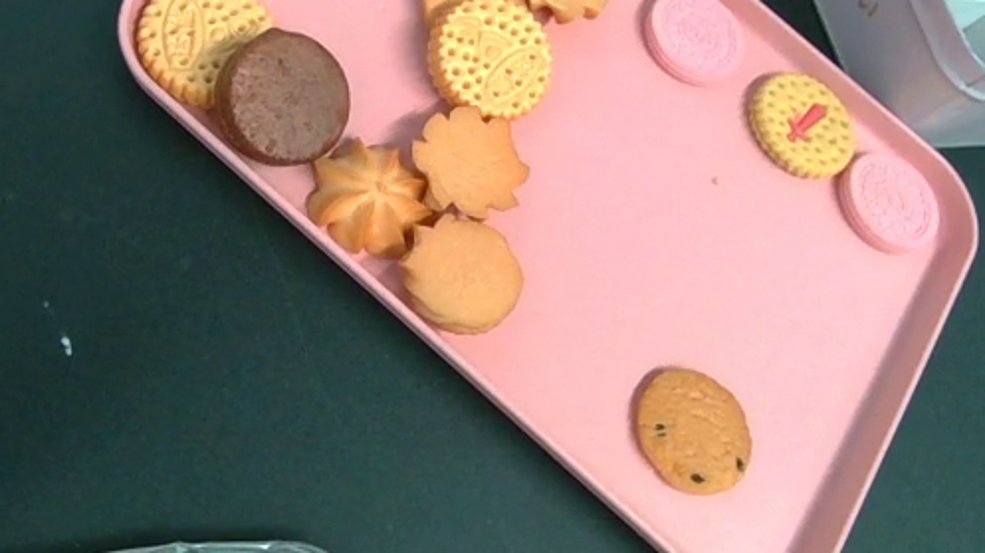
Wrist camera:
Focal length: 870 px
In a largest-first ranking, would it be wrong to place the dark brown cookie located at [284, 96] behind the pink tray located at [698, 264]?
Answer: No
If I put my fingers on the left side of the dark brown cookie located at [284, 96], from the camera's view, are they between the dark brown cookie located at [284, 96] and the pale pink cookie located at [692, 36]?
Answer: No
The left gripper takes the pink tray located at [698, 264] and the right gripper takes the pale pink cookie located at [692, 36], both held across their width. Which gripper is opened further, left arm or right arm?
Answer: Left arm
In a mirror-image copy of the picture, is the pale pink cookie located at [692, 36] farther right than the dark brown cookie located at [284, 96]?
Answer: No
